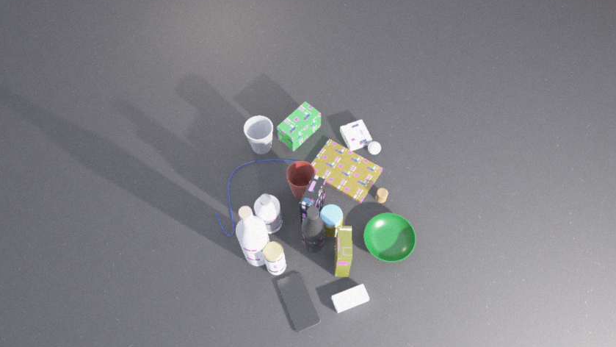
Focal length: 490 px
Between the box near x=355, y=135 and the point at x=294, y=39, the distance is 0.47 metres.
In camera coordinates, the point at x=555, y=164 has a depth of 1.50 metres.
Comparing how far the book near x=346, y=170 and the point at x=294, y=39 are from the camera, the farther is the point at x=294, y=39.
